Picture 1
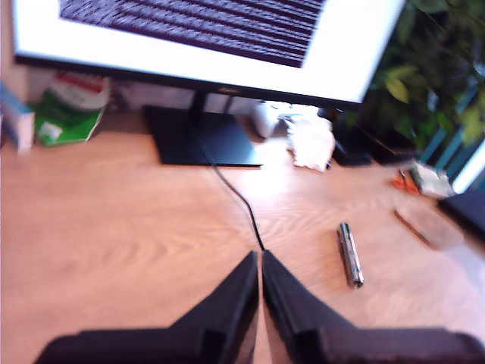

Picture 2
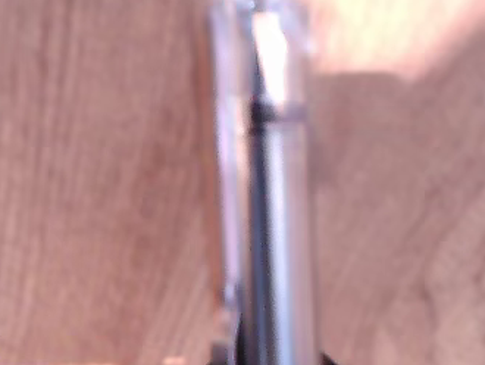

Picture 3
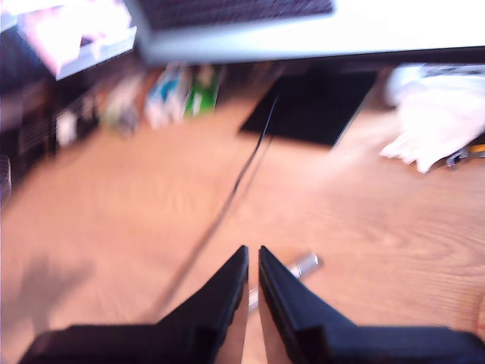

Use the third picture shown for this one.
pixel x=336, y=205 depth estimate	407 mm
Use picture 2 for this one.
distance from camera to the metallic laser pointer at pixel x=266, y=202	97 mm
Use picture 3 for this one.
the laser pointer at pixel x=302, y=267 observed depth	356 mm
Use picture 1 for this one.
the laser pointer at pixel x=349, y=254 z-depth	462 mm
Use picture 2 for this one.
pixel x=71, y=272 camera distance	143 mm
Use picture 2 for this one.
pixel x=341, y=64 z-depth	122 mm
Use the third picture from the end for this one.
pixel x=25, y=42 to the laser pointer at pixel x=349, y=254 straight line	470 mm
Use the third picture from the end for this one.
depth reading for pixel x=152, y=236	402 mm
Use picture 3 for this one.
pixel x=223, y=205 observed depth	481 mm
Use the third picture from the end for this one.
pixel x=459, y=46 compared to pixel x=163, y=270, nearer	Pixel x=163, y=270
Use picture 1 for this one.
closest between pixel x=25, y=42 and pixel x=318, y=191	Pixel x=25, y=42
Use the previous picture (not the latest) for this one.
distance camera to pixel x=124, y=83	125 mm
